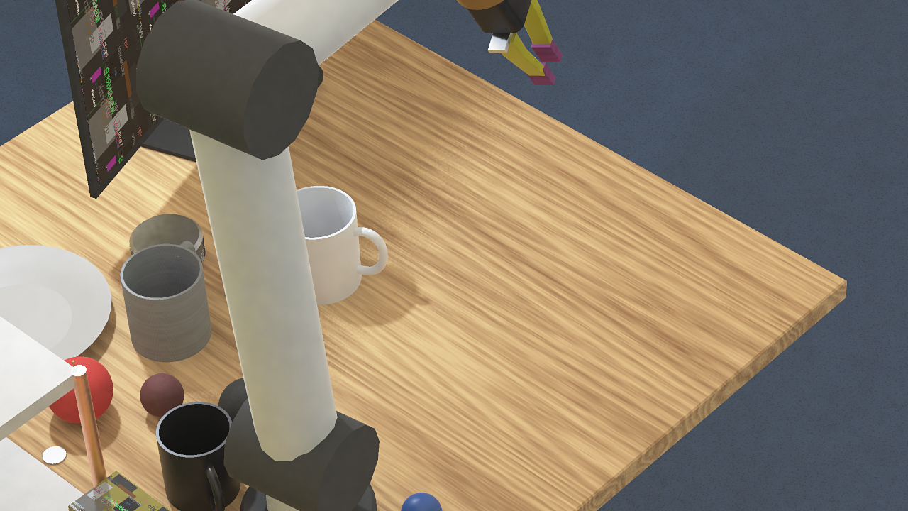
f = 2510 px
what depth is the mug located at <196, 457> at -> Approximately 2.55 m.
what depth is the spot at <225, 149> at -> Approximately 2.16 m.
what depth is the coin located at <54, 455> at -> Approximately 2.68 m.
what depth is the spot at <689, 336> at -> Approximately 2.78 m.
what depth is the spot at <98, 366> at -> Approximately 2.70 m.
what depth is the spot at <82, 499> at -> Approximately 2.54 m.
